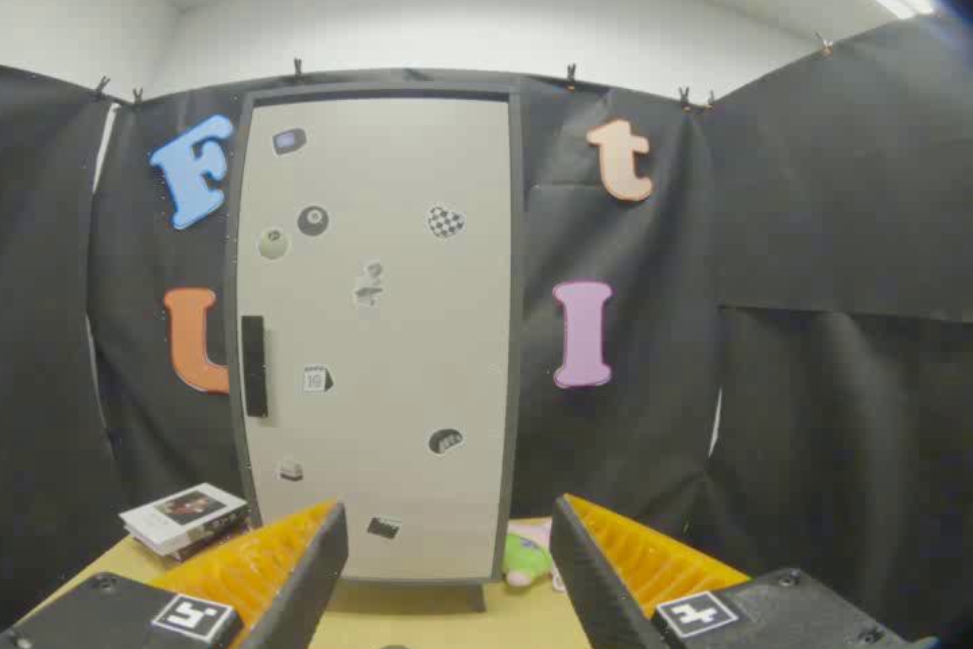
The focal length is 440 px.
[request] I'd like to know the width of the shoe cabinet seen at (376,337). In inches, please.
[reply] Approximately 14.8 inches.
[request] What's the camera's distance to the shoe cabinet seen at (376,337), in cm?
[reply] I'd estimate 53.4 centimeters.
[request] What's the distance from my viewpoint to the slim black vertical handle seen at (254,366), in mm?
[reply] 526 millimeters, roughly.
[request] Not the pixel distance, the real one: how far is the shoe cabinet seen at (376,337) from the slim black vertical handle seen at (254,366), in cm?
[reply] approx 16.7 centimeters
